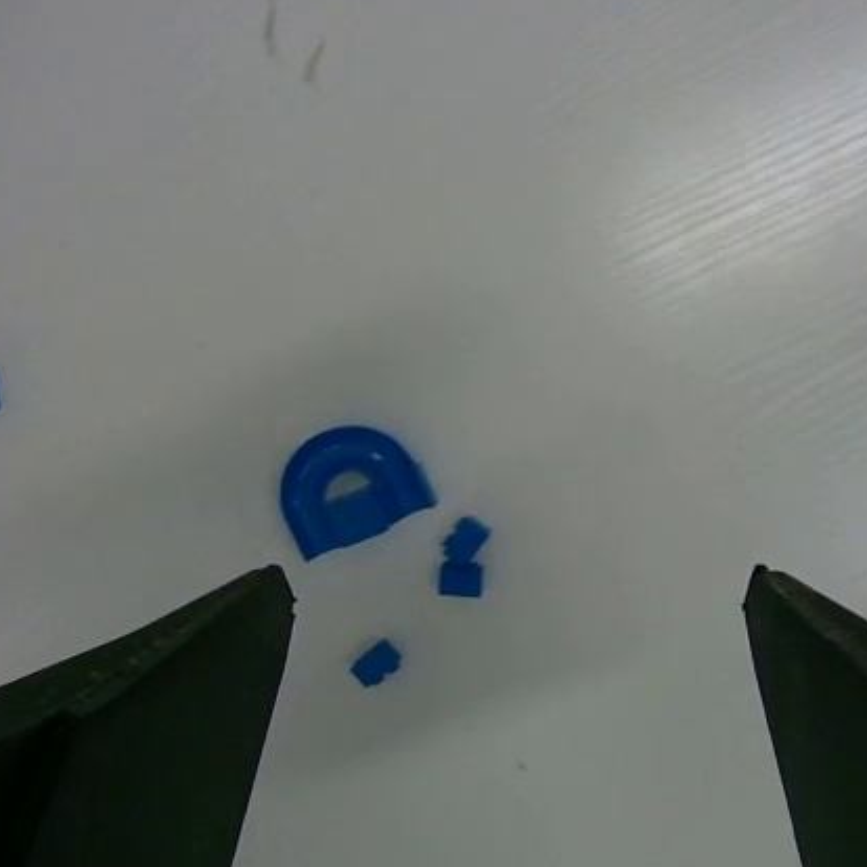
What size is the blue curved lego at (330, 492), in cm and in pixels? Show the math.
True size: about 4.6 cm
Edges: (285, 515), (407, 454)
Apparent size = sqrt((407 - 285)^2 + (515 - 454)^2) = 136 px
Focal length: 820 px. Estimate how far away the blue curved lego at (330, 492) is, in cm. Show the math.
Distance from the camera = focal length * true size / apparent size = 820 * 4.6 / 136 = 27.7 cm
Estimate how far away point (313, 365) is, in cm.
28.4
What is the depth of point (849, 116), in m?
0.264
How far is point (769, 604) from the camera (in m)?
0.134
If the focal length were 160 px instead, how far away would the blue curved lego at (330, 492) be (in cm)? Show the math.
Distance from the camera = focal length * true size / apparent size = 160 * 4.6 / 136 = 5.4 cm
